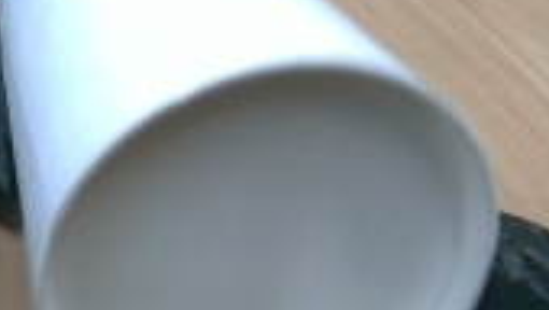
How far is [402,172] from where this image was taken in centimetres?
7.9

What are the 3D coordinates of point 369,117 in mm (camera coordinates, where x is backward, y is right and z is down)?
(-75, 9, -4)

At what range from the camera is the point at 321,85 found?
72mm

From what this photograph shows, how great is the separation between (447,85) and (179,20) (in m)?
0.298

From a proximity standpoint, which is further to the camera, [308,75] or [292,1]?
[292,1]

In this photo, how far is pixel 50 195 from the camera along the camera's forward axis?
0.266ft

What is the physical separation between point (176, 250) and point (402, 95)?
35 mm

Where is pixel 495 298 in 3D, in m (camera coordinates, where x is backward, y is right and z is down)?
(-0.086, 0.025, 0.017)

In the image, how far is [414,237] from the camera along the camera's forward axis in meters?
0.083

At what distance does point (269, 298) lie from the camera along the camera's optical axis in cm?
9.6

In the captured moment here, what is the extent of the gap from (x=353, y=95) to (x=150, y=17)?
0.032 m

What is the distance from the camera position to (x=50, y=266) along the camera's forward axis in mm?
82

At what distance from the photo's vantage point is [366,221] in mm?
80

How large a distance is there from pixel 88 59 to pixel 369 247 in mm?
42

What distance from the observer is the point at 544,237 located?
9.2 cm

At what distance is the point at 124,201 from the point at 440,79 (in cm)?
31.1

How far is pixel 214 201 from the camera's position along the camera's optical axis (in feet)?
0.294

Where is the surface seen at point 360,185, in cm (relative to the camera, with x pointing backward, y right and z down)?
(-7.9, 0.9, 0.3)

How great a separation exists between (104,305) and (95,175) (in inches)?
0.74

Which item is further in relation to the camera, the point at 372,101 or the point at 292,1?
the point at 292,1
